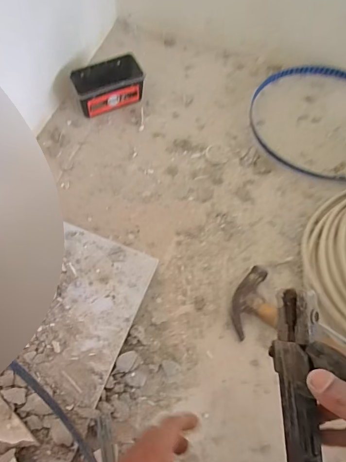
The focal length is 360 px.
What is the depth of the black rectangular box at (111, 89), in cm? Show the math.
Edges: (77, 94), (143, 72)
Real span ≈ 14.3 cm
Span in pixels = √((143 - 77)² + (94 - 72)²) = 70 px
Depth = focal length · real span / span in pixels = 360 · 14.3 / 70 = 73.5 cm
